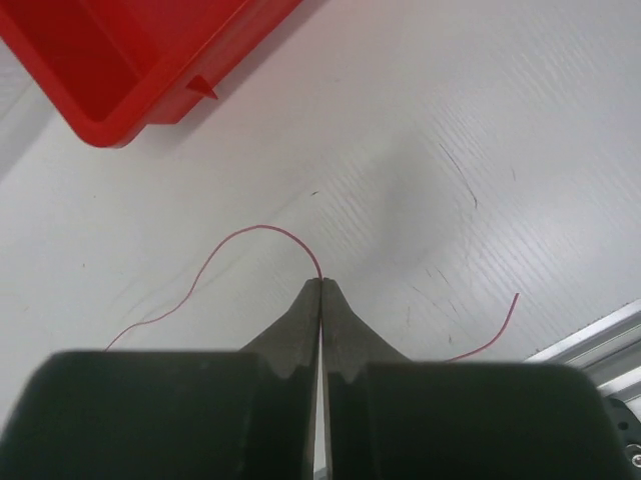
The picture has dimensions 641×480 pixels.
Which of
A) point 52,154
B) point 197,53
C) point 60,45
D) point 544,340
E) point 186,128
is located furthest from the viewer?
point 52,154

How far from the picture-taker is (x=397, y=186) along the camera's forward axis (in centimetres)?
26.9

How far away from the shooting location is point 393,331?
0.951ft

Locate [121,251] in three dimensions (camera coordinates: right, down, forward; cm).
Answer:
(-17.2, 1.0, 32.8)

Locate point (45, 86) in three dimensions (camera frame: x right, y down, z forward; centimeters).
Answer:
(-15.9, -8.7, 21.9)

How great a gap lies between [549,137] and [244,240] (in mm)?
224

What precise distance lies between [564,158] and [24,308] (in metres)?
0.472

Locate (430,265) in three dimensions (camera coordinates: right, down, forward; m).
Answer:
(0.076, 0.018, 0.276)

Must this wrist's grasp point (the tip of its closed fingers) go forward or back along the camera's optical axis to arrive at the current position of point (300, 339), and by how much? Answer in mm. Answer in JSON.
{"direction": "back", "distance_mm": 64}

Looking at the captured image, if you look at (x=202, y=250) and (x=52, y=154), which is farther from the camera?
(x=52, y=154)

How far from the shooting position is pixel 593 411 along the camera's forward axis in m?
0.030

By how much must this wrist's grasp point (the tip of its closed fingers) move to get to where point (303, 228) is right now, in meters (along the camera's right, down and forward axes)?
(-0.013, -0.026, 0.137)

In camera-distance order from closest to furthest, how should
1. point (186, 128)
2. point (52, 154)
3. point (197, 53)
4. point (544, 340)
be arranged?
point (197, 53), point (544, 340), point (186, 128), point (52, 154)

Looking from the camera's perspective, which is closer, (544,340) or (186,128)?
(544,340)

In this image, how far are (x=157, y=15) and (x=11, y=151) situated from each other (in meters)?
0.190

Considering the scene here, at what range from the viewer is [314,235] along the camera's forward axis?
28.5 cm

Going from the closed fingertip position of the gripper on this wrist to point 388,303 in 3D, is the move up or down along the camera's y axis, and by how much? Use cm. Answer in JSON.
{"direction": "down", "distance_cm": 2.9}

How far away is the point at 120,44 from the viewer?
0.924 feet

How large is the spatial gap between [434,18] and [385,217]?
0.442 feet

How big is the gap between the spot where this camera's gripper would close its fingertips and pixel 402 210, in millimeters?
139

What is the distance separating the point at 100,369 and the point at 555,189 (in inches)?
11.33

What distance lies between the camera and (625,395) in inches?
10.08

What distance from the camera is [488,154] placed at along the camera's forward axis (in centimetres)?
26.1

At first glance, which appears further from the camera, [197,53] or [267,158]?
[267,158]

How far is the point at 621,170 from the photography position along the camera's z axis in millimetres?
249

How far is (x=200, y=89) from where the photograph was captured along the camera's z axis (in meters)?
0.254

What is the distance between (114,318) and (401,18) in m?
0.333
